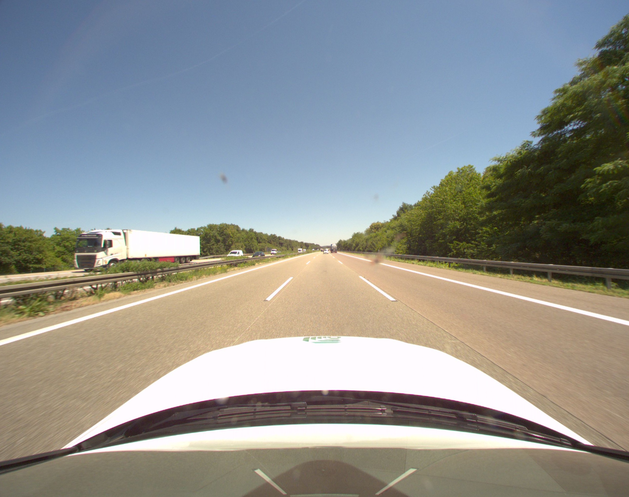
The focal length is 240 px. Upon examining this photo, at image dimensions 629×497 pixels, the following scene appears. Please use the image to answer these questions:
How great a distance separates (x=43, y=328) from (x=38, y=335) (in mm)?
623

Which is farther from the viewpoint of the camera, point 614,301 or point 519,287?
point 519,287

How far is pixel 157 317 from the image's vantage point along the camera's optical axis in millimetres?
5437

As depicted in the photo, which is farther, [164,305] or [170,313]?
[164,305]

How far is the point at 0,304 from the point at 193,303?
4.56m

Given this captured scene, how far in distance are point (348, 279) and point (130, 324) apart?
334 inches

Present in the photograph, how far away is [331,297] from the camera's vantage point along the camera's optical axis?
289 inches

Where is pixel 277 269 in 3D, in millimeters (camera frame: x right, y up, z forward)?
(-3318, -1741, 18622)

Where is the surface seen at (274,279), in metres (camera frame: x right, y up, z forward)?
(-2.27, -1.65, 12.03)

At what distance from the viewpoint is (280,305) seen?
636 centimetres

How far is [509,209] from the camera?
15.3m

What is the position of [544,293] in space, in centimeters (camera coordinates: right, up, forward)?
(711, -145, 743)

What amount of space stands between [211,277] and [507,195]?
21.9 m

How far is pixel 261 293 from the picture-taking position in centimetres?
827

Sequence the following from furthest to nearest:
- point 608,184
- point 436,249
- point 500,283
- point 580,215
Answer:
point 436,249 > point 580,215 > point 608,184 > point 500,283

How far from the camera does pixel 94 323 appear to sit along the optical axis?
5.04 metres

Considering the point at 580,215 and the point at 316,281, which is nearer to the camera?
the point at 316,281

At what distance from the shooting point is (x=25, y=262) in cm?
4592

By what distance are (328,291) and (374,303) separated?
7.84ft

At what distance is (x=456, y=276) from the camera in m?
11.9

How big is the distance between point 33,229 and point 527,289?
260 feet

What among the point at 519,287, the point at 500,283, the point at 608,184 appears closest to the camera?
the point at 519,287

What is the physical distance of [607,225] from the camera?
37.5 ft
